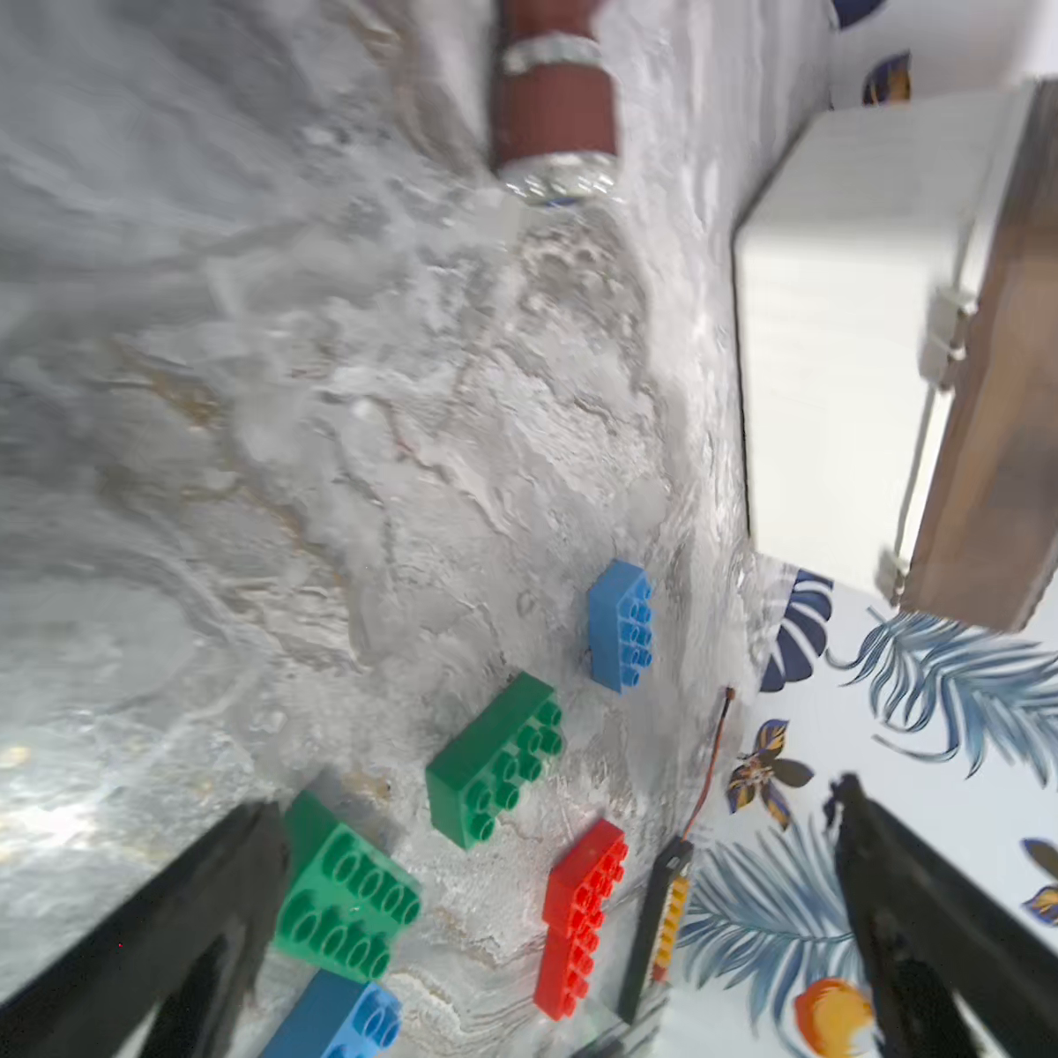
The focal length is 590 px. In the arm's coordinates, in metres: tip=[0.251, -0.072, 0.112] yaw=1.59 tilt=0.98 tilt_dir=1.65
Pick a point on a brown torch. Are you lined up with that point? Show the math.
Brown torch: at (559, 163)
Where the gripper would land if lowered straight down: (212, 617)
Gap right in the picture: about 0.106 m
Gap up in the picture: about 0.099 m
Picture right, in the arm's axes = (cos(yaw), sin(yaw)) = (cos(1.59), sin(1.59)) = (-0.019, 1.000)
Picture up, in the arm's axes = (-sin(yaw), cos(yaw)) = (-1.000, -0.019)
Move = gap right * picture right + gap up * picture up = 0.106 * (-0.019, 1.000) + 0.099 * (-1.000, -0.019) = (-0.101, 0.104) m
Target = tip + move = (0.251, -0.072) + (-0.101, 0.104) = (0.150, 0.032) m
Length of the move = sqrt((-0.101)^2 + 0.104^2) = 0.145 m
Lined up (within 0.02 m)? 0.145 >= 0.02, so no
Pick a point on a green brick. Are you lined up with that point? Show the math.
Green brick: at (506, 747)
Where the gripper would land if lowered straight down: (212, 617)
Gap right in the picture: about 0.085 m
Gap up in the picture: about -0.101 m
Picture right, in the arm's axes = (cos(yaw), sin(yaw)) = (cos(1.59), sin(1.59)) = (-0.019, 1.000)
Picture up, in the arm's axes = (-sin(yaw), cos(yaw)) = (-1.000, -0.019)
Move = gap right * picture right + gap up * picture up = 0.085 * (-0.019, 1.000) + (-0.101) * (-1.000, -0.019) = (0.099, 0.087) m
Target = tip + move = (0.251, -0.072) + (0.099, 0.087) = (0.350, 0.015) m
Length of the move = sqrt(0.099^2 + 0.087^2) = 0.132 m
Lined up (within 0.02 m)? 0.132 >= 0.02, so no
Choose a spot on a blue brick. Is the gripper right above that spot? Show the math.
Blue brick: at (617, 600)
Where the gripper would land if lowered straight down: (212, 617)
Gap right in the picture: about 0.177 m
Gap up in the picture: about -0.083 m, after correcting for the viewing angle (in raw pixels, the point is above the landing spot)
Picture right, in the arm's axes = (cos(yaw), sin(yaw)) = (cos(1.59), sin(1.59)) = (-0.019, 1.000)
Picture up, in the arm's axes = (-sin(yaw), cos(yaw)) = (-1.000, -0.019)
Move = gap right * picture right + gap up * picture up = 0.177 * (-0.019, 1.000) + (-0.083) * (-1.000, -0.019) = (0.080, 0.179) m
Target = tip + move = (0.251, -0.072) + (0.080, 0.179) = (0.331, 0.107) m
Length of the move = sqrt(0.080^2 + 0.179^2) = 0.196 m
Lined up (within 0.02 m)? 0.196 >= 0.02, so no
